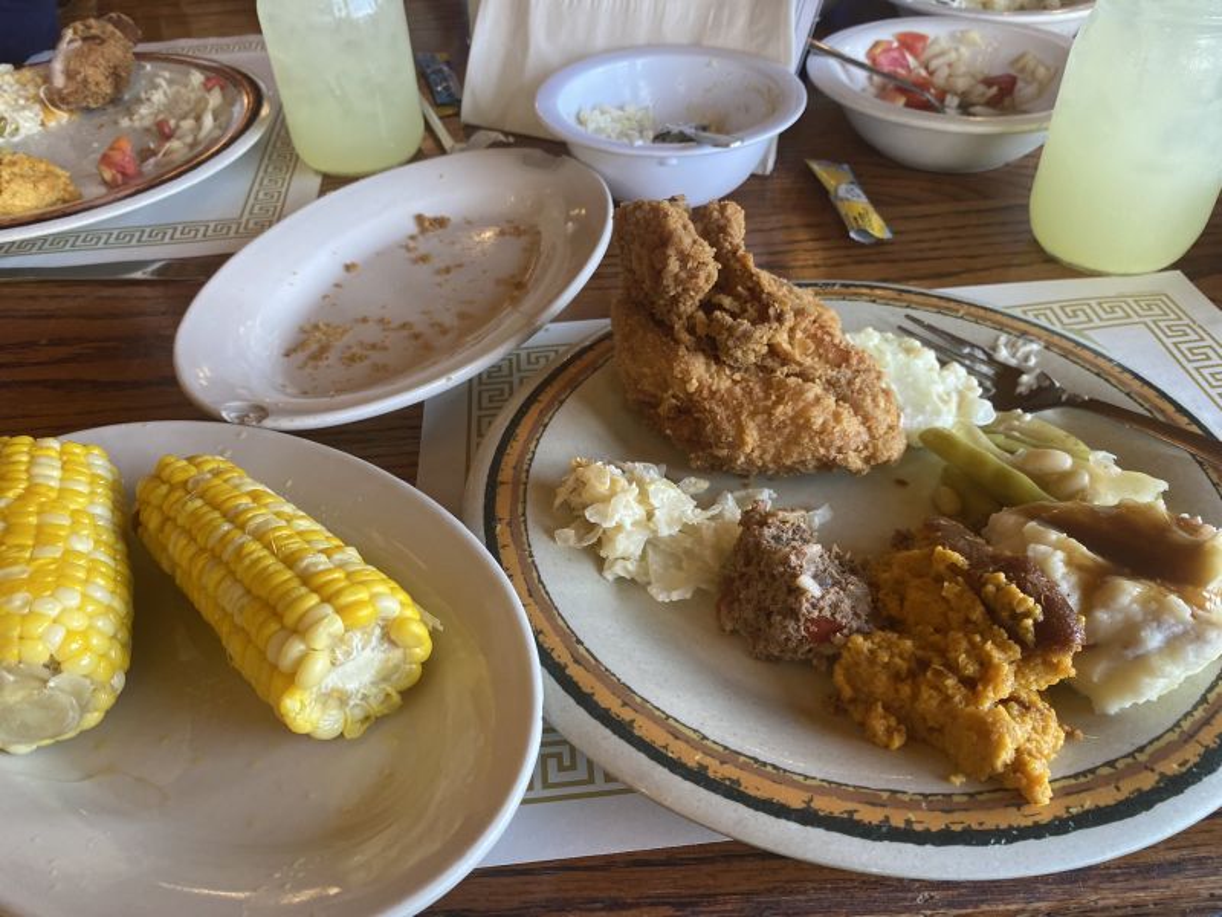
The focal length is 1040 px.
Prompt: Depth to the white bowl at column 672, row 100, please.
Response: 53.1 centimeters

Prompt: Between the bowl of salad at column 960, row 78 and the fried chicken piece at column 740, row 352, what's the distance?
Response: 28.1 centimeters

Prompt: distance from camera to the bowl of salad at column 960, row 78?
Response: 55.0 centimeters

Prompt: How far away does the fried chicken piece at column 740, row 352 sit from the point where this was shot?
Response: 36.7 centimeters

